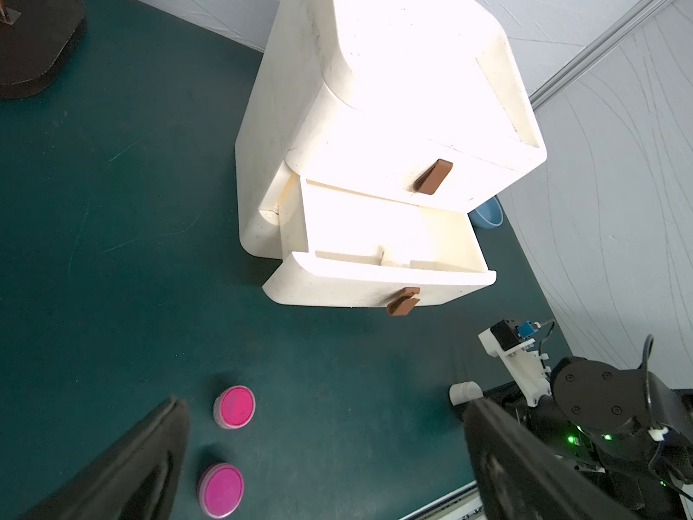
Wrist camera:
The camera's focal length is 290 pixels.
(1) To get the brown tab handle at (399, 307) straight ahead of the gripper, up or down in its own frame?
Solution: Down
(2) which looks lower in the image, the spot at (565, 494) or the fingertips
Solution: The spot at (565, 494)
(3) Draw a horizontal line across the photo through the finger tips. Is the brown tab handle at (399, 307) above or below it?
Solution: Above
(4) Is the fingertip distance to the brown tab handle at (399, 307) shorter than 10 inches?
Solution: Yes
